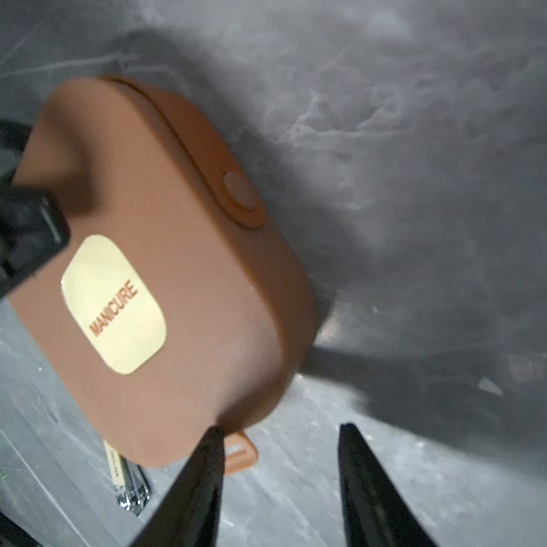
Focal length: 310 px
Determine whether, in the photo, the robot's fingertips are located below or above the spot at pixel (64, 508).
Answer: above
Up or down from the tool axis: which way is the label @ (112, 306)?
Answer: up
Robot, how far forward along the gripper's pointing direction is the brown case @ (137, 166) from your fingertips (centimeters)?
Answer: around 2.2 centimeters
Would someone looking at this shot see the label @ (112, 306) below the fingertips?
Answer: no
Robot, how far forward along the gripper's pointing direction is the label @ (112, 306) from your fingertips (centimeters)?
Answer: around 2.1 centimeters
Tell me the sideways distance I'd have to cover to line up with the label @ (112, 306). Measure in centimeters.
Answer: 5.1 centimeters to the left
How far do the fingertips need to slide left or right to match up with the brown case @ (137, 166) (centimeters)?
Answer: 3.5 centimeters to the left
